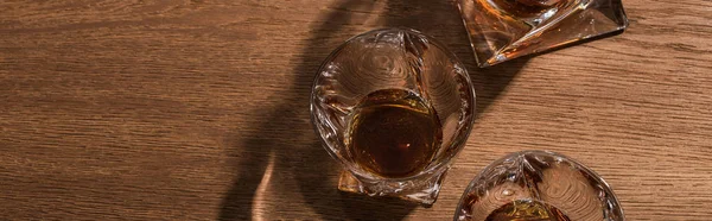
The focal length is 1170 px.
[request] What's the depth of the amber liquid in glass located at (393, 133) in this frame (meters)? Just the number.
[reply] 0.644
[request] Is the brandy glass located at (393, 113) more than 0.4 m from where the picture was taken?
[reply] yes
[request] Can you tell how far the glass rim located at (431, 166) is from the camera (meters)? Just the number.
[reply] 0.595
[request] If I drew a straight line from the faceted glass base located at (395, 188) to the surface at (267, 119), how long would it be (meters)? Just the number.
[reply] 0.085
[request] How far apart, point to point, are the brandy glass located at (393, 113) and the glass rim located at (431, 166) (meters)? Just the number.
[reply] 0.059
